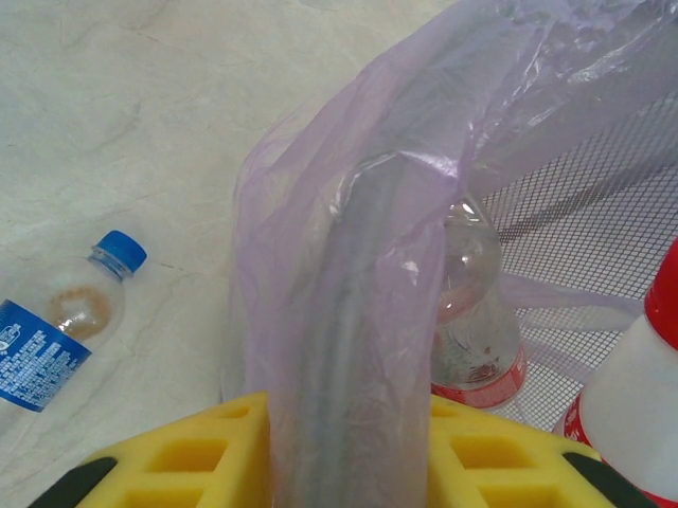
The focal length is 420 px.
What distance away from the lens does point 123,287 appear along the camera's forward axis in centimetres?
30.1

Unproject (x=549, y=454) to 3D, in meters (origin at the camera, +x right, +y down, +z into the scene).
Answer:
(0.033, 0.030, 0.062)

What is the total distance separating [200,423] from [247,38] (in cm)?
40.5

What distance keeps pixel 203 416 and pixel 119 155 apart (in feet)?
1.00

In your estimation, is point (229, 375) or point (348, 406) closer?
point (348, 406)

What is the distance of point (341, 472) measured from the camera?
0.204 feet

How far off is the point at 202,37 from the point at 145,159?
13.5cm

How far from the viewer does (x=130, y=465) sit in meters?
0.06

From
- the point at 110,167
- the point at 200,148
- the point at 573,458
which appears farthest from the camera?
the point at 200,148

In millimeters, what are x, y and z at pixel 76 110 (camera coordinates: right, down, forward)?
(-199, -113, 321)

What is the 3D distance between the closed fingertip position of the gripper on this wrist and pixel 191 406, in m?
0.24

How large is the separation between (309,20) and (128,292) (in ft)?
1.07

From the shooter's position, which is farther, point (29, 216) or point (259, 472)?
point (29, 216)

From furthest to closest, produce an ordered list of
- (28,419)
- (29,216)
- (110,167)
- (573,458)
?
(110,167) → (29,216) → (28,419) → (573,458)

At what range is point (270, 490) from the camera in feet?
0.26

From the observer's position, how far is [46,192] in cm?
29.8

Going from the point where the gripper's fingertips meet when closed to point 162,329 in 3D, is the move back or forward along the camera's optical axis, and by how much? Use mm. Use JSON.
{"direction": "forward", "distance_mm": 211}

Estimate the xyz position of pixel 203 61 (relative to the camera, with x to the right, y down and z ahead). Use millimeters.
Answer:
(-116, -175, 372)

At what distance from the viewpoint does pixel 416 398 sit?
0.07 meters

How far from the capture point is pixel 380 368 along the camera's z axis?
0.07 m

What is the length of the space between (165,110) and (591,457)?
0.37 meters

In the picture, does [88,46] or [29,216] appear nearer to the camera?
[29,216]

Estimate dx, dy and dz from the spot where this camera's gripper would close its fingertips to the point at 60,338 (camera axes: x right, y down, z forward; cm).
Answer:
(-15.6, 1.2, 14.2)

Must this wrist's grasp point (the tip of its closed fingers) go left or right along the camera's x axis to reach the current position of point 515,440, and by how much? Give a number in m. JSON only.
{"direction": "right", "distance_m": 0.029}

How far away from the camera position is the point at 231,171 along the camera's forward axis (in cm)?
35.5

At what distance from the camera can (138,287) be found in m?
0.30
